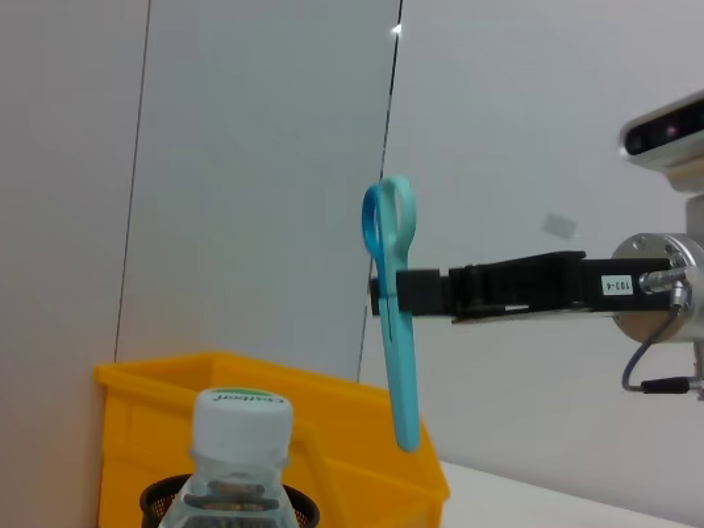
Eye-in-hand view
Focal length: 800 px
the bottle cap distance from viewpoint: 23.9 cm.
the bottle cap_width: 3.0 cm.
